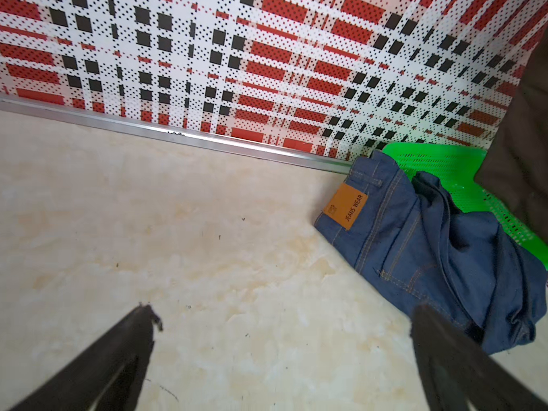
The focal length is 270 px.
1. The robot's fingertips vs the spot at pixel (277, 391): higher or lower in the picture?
higher
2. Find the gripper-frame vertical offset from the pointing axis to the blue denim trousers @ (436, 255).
18.4 cm down
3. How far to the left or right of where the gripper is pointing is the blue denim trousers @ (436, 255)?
21.5 cm to the right
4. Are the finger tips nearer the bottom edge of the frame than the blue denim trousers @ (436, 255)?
yep
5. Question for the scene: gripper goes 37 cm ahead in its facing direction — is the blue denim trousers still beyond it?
nope
